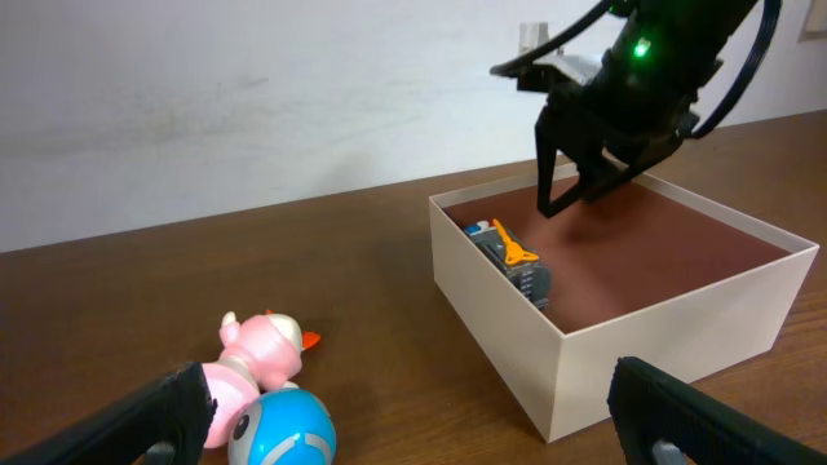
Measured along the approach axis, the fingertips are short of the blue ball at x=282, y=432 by 81 millimetres.
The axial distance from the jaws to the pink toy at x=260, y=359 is 157 millimetres.
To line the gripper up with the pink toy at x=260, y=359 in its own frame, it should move 109 millimetres left and 140 millimetres down.
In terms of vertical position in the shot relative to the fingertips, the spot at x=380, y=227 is further up.
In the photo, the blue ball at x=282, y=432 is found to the left of the gripper.
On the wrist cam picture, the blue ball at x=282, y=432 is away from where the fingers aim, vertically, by 120 millimetres down.
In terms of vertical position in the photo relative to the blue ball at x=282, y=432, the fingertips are further up.
